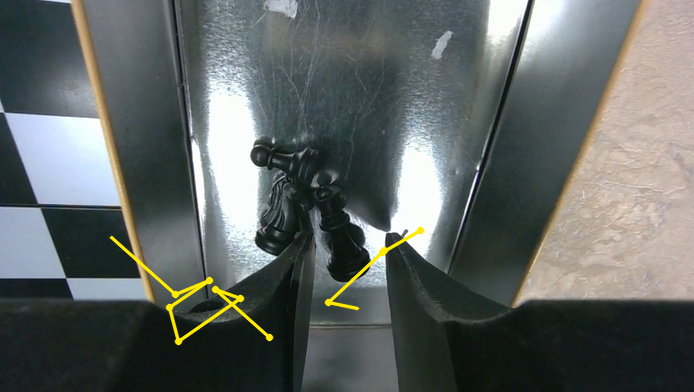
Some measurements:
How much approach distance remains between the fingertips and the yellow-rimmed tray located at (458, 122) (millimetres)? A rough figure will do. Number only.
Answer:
26
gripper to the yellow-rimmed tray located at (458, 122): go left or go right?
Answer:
right
